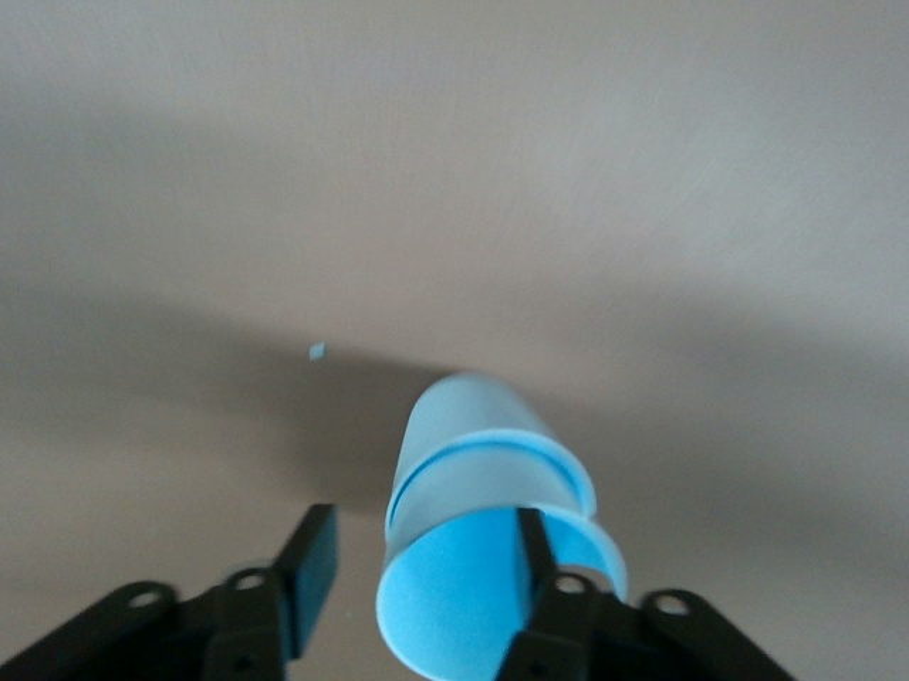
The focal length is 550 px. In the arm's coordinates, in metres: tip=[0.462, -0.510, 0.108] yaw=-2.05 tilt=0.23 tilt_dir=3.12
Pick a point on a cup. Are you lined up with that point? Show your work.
Cup: at (467, 427)
Spot straight below the gripper: (415, 436)
Offset right in the image ≈ 0.018 m
Offset up in the image ≈ 0.021 m
Image right, in the arm's axes = (cos(yaw), sin(yaw)) = (cos(-2.05), sin(-2.05)) = (-0.461, -0.887)
Image up, in the arm's axes = (-sin(yaw), cos(yaw)) = (0.887, -0.461)
Move = offset right * image right + offset up * image up = 0.018 * (-0.461, -0.887) + 0.021 * (0.887, -0.461) = (0.010, -0.026) m
New position = tip + move = (0.462, -0.510) + (0.010, -0.026) = (0.472, -0.536) m
Length of the move = sqrt(0.010^2 + (-0.026)^2) = 0.028 m
Lined up (within 0.02 m)? 0.028 >= 0.02, so no
